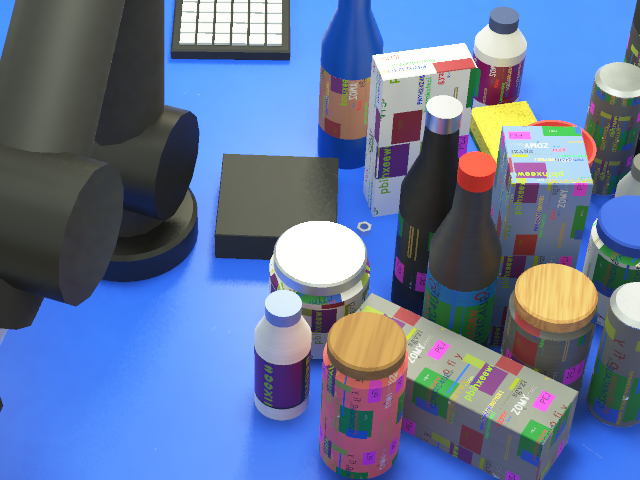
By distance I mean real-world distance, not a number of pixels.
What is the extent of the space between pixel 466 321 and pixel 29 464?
38.6 cm

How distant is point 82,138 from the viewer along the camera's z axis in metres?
1.06

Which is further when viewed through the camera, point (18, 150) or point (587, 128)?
point (587, 128)

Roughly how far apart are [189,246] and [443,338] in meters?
0.28

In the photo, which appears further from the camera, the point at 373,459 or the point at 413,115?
the point at 413,115

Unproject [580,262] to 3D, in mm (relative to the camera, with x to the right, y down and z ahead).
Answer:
(249, 22, 1453)

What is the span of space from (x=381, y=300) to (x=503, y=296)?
0.352 ft

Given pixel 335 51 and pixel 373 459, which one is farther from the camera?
pixel 335 51

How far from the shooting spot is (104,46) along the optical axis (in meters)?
1.09

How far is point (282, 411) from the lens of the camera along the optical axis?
1298 mm

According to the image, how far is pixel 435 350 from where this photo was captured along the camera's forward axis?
1.28 meters

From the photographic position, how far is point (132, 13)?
125.6cm

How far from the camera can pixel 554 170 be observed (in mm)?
1243

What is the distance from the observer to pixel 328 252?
1316mm

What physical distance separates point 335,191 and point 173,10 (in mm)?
377

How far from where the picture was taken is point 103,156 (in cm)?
133.8

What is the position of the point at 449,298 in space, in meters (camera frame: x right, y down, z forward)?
(0.109, 0.049, 1.272)
